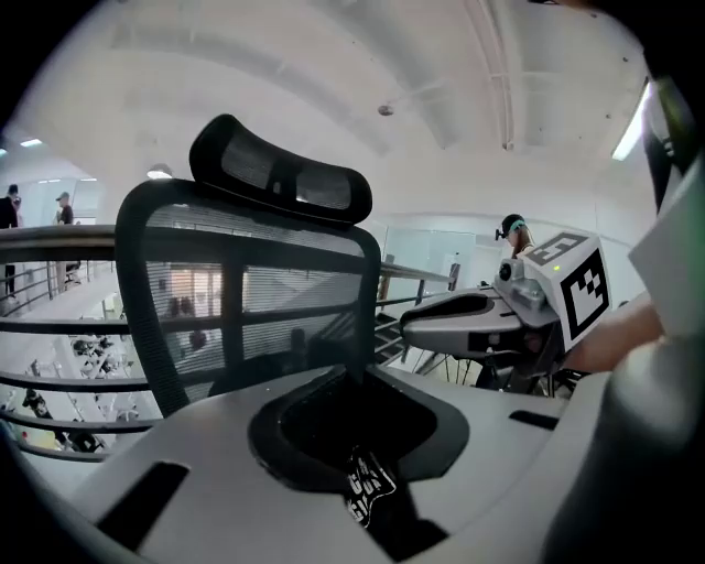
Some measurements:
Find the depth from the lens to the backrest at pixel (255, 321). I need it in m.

0.268m

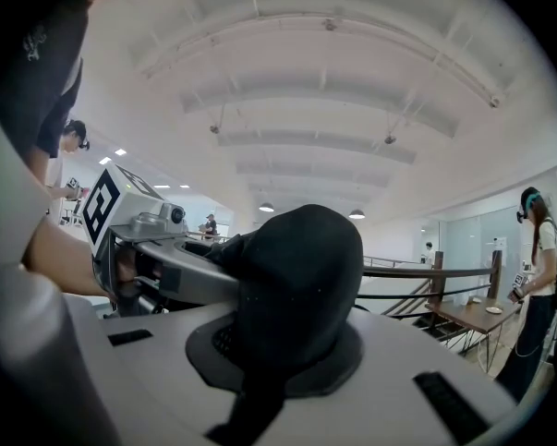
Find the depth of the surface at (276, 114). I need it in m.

2.443m

